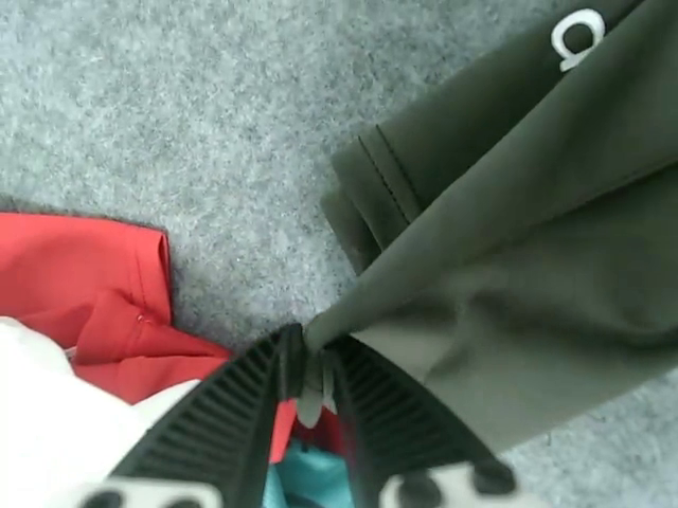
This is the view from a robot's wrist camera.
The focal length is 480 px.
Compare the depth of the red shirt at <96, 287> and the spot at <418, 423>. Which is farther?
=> The red shirt at <96, 287> is deeper.
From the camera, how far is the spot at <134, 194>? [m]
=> It's about 0.181 meters away.
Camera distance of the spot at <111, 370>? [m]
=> Roughly 0.165 meters from the viewpoint.
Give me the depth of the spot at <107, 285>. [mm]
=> Depth: 187 millimeters.
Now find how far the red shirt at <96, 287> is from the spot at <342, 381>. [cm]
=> It's about 12.7 centimeters.
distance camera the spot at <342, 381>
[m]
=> I'd say 0.106 meters.
